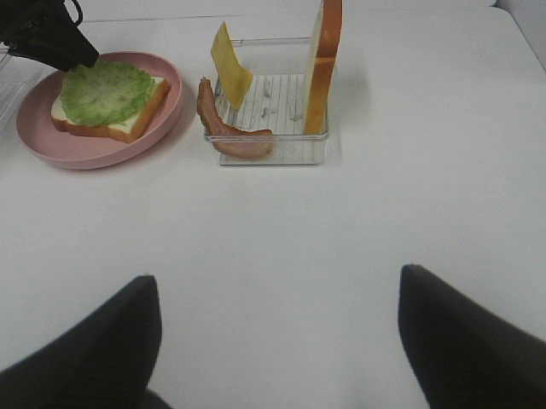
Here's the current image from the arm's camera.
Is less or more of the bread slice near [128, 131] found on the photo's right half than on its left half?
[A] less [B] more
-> [A] less
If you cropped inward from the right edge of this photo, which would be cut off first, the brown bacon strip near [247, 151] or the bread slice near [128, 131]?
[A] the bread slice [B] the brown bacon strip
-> [B] the brown bacon strip
